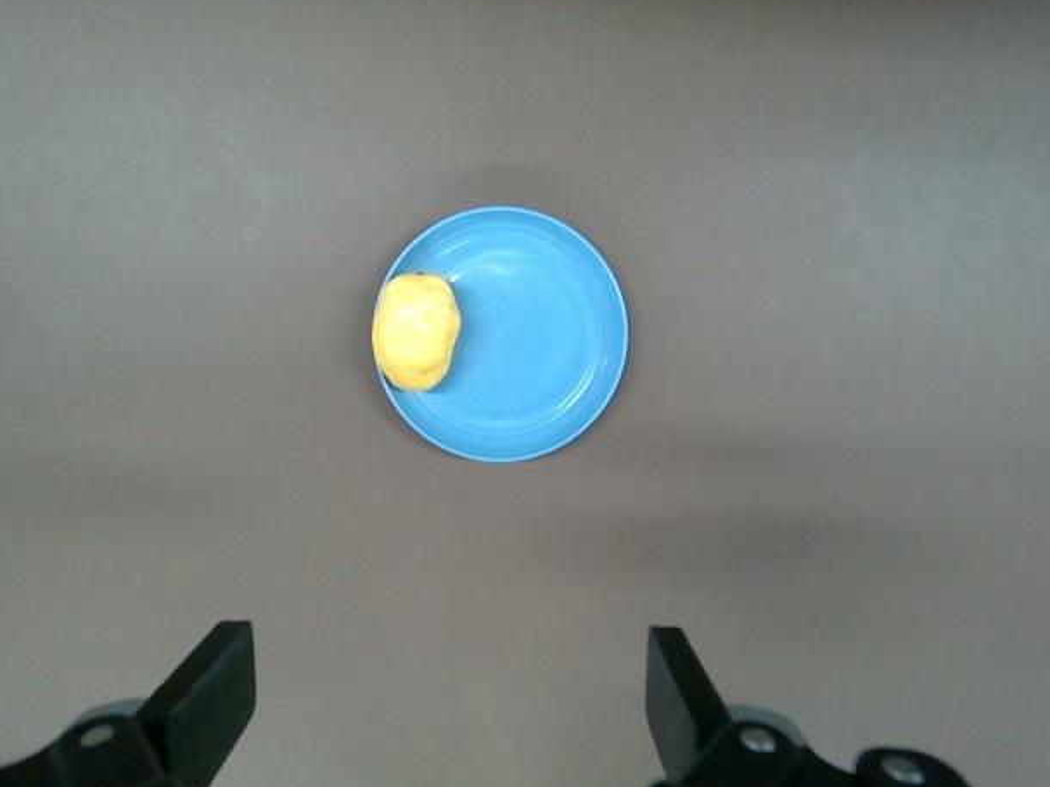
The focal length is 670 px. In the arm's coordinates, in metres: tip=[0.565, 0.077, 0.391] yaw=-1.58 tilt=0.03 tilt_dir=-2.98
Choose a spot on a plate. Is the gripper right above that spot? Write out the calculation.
Plate: at (540, 350)
Going straight down, the gripper lands at: (480, 399)
Error right in the picture ≈ 0.049 m
Error up in the picture ≈ 0.039 m
Picture right, in the arm's axes = (cos(yaw), sin(yaw)) = (cos(-1.58), sin(-1.58)) = (-0.009, -1.000)
Picture up, in the arm's axes = (-sin(yaw), cos(yaw)) = (1.000, -0.009)
Move = error right * picture right + error up * picture up = 0.049 * (-0.009, -1.000) + 0.039 * (1.000, -0.009) = (0.039, -0.049) m
New position = tip + move = (0.565, 0.077) + (0.039, -0.049) = (0.604, 0.028) m
Distance to move = sqrt(0.039^2 + (-0.049)^2) = 0.063 m
Lined up (within 0.02 m)? 0.063 >= 0.02, so no
